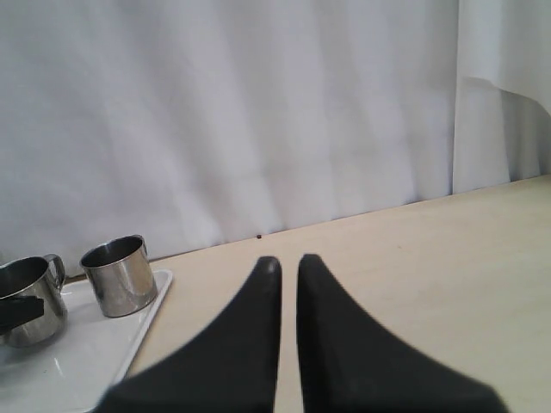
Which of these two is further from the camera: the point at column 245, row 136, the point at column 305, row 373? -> the point at column 245, row 136
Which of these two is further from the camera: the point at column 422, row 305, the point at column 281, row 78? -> the point at column 281, row 78
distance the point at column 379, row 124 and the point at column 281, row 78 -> 18.0 cm
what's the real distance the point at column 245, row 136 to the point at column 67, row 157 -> 27.6 cm
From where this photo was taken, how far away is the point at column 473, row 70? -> 67.4 cm
